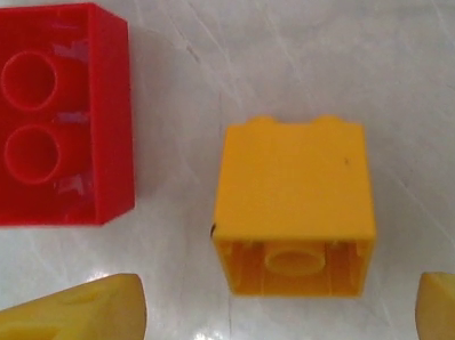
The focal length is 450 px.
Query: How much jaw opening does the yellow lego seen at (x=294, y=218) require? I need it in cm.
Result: 3.1 cm
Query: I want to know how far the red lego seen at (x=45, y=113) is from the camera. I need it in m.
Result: 0.099 m
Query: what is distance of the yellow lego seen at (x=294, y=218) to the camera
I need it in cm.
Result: 8.7 cm
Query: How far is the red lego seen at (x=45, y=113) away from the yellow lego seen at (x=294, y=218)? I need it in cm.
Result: 6.0 cm
